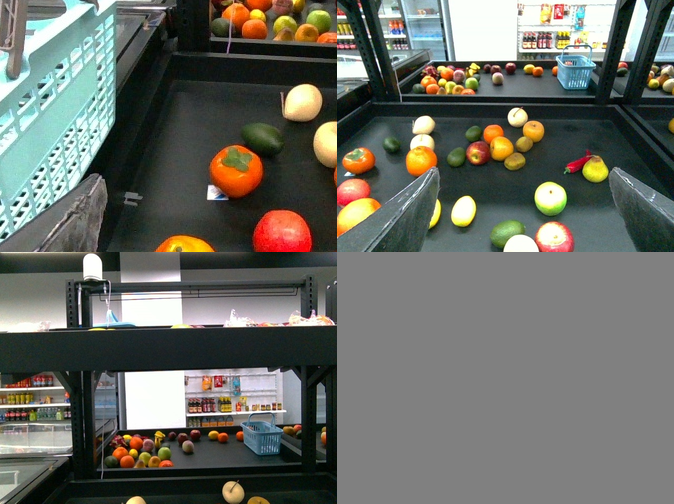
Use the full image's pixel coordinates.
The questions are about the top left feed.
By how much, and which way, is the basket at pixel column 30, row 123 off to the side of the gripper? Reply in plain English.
7.0 in left, roughly.

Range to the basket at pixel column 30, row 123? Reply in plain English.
Roughly 13.4 in from the viewpoint.

